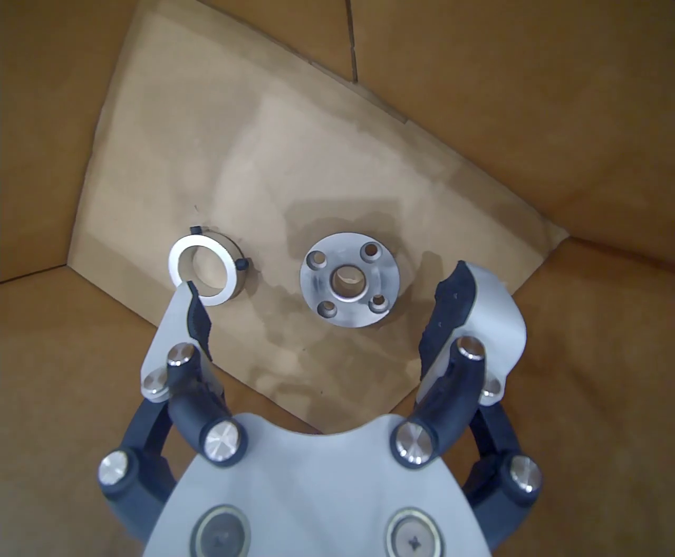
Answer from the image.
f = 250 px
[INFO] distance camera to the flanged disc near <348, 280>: 15.6 cm
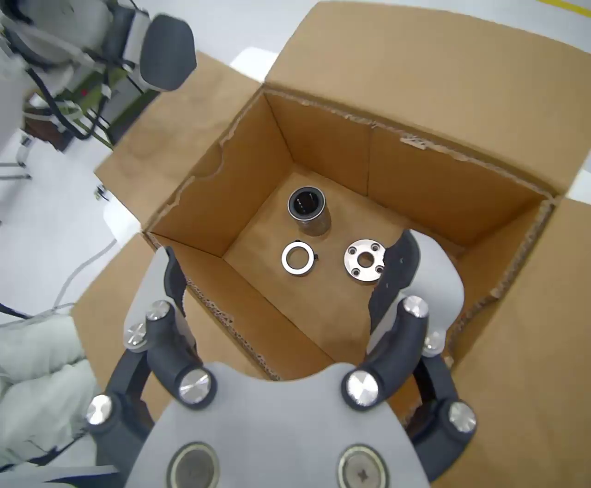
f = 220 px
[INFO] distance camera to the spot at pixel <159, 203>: 25.6 cm
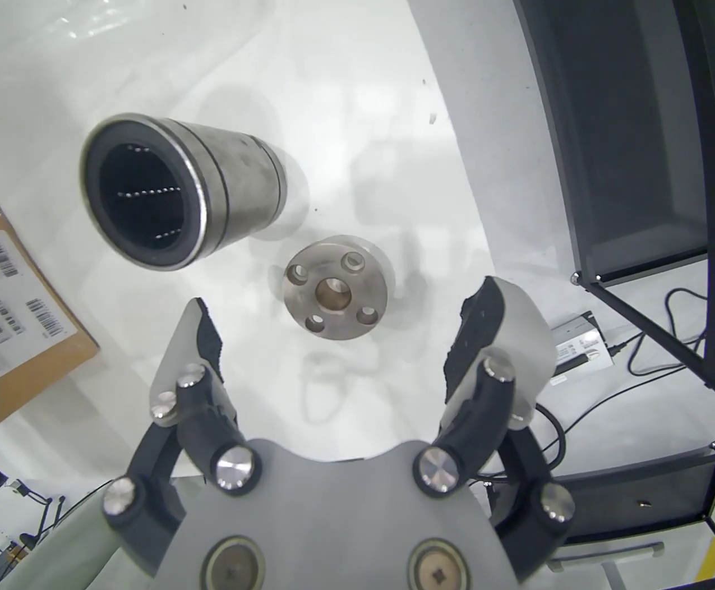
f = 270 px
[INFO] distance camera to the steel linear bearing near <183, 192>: 7.7 cm
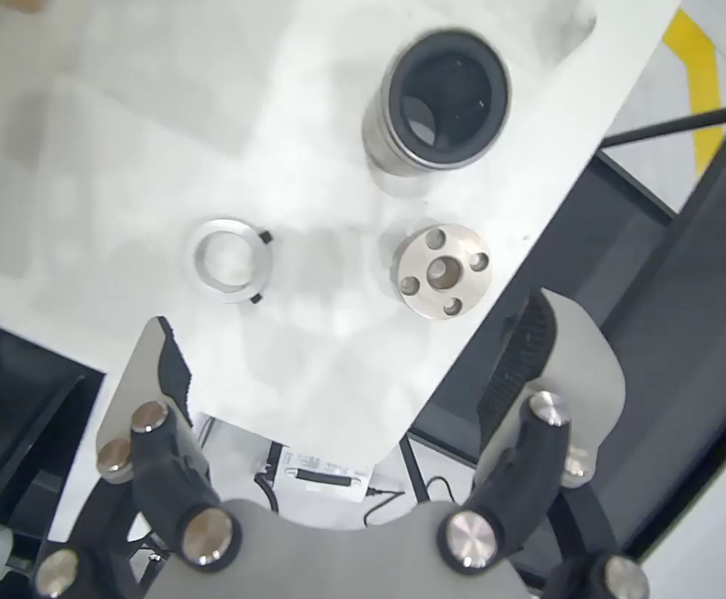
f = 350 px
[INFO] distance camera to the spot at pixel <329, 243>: 21.2 cm
